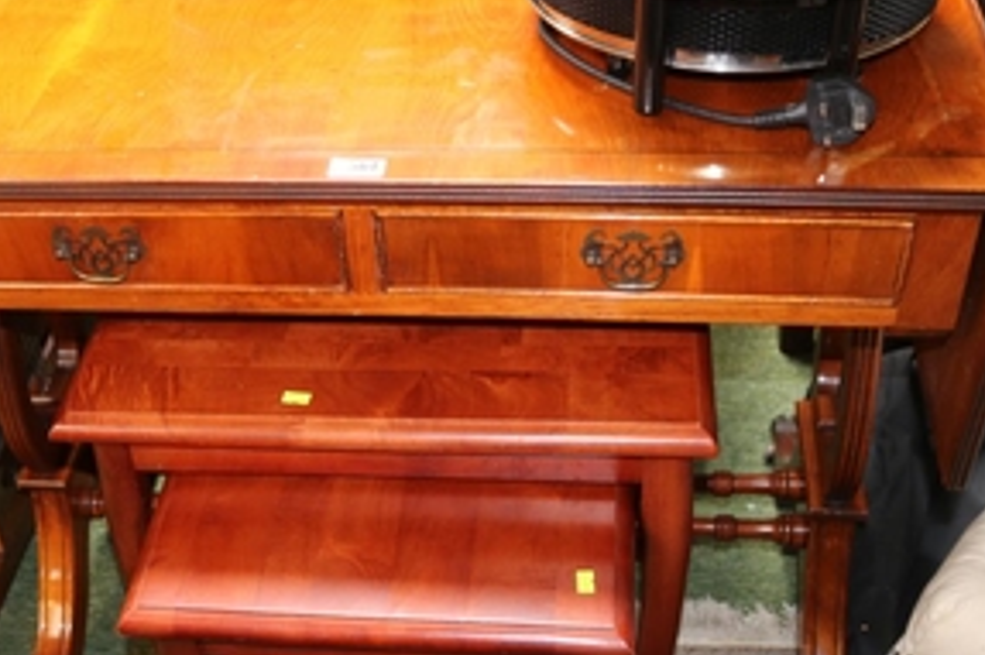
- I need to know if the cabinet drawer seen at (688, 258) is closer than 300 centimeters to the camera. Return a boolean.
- True
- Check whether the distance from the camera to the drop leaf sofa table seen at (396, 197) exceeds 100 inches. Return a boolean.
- False
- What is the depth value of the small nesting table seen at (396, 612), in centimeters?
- The z-distance from the camera to the small nesting table seen at (396, 612) is 135.3 centimeters.
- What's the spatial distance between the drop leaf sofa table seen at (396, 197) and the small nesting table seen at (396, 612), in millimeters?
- Measured point to point, the drop leaf sofa table seen at (396, 197) and the small nesting table seen at (396, 612) are 302 millimeters apart.
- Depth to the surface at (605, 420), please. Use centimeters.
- The surface at (605, 420) has a depth from the camera of 138.0 centimeters.
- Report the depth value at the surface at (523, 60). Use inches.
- The surface at (523, 60) lies at roughly 54.4 inches from the camera.
